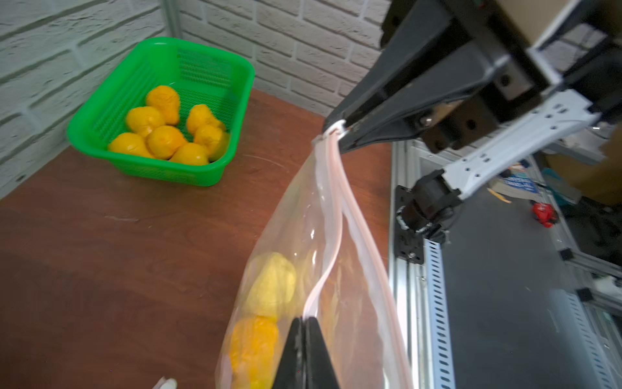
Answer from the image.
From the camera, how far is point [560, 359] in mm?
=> 444 mm
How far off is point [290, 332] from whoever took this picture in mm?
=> 79 mm
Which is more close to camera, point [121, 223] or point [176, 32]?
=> Point [121, 223]
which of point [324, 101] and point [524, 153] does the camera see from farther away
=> Point [324, 101]
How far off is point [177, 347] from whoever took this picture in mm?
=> 323 mm
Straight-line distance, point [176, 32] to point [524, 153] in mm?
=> 867 mm
